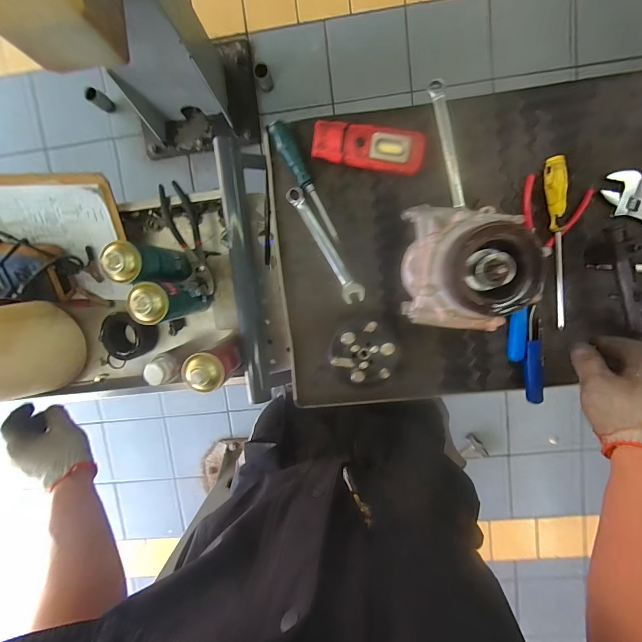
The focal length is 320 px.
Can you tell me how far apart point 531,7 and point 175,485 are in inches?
93.81

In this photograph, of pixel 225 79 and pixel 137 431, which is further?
pixel 137 431

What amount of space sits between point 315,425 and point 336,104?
1249 mm

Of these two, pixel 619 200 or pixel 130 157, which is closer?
pixel 619 200

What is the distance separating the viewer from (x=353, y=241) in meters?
0.51

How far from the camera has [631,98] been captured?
45.4 cm

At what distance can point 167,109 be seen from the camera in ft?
3.81

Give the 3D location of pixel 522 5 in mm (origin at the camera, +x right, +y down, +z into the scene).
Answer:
(725, -1135, 1157)

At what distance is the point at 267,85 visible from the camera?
1.23 m

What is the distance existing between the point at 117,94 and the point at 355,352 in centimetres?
151.6

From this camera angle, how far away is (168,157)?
1.29 metres

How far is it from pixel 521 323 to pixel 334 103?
1160 millimetres

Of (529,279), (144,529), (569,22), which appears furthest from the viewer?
(144,529)

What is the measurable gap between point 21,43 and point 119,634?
0.92 meters

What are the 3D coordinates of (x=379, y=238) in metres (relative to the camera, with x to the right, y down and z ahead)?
(0.092, -0.131, 0.507)

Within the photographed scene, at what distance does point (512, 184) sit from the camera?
0.49 metres

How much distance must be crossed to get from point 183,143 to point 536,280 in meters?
1.40

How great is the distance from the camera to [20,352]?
0.52 metres

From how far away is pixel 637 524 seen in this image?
1.080 feet

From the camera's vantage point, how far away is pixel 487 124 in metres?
0.47

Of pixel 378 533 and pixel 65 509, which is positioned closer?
pixel 378 533

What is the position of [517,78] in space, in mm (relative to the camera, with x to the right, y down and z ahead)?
(732, -906, 1200)

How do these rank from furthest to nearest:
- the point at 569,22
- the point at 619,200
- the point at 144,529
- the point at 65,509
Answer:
the point at 144,529 → the point at 569,22 → the point at 619,200 → the point at 65,509
